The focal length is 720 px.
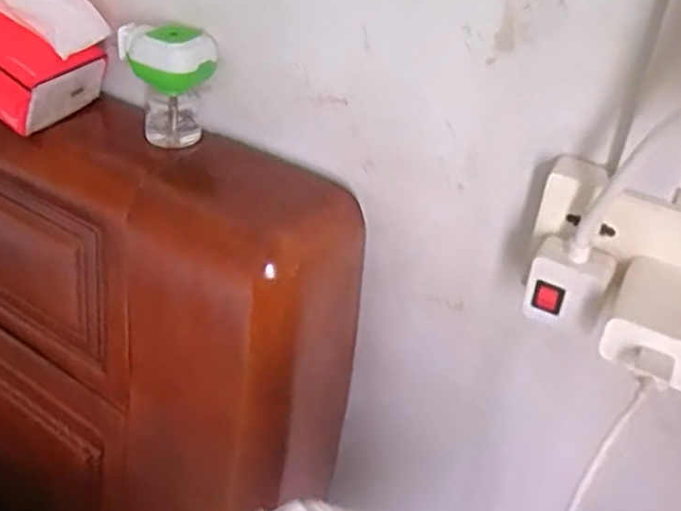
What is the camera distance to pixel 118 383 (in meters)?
0.591

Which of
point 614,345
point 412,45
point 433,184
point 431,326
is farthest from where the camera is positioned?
point 431,326

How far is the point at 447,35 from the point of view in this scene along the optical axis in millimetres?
424

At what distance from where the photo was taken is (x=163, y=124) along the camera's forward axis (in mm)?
538

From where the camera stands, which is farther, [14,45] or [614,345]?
[14,45]

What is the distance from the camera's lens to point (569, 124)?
16.59 inches

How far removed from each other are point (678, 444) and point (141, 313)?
1.169ft

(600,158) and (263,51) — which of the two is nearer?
(600,158)

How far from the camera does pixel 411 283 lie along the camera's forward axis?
559 mm

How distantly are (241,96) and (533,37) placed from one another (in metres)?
0.220

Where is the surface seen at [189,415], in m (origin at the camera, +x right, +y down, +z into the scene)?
(-0.117, 0.120, 0.559)

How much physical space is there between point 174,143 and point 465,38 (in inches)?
9.12

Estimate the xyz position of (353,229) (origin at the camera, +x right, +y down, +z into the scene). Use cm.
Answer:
(0.7, -2.0, 50.4)

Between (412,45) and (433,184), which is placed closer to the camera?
(412,45)

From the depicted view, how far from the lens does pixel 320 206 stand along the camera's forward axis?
0.492 m

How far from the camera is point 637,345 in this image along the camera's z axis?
0.386m

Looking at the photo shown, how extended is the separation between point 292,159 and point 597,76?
222mm

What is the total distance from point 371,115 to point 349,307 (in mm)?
142

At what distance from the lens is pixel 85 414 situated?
0.639m

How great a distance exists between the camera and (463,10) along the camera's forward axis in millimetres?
411

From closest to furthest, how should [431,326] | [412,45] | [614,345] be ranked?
1. [614,345]
2. [412,45]
3. [431,326]

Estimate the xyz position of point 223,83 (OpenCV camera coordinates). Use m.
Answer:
(-0.089, -0.132, 0.535)

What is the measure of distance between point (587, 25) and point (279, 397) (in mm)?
301
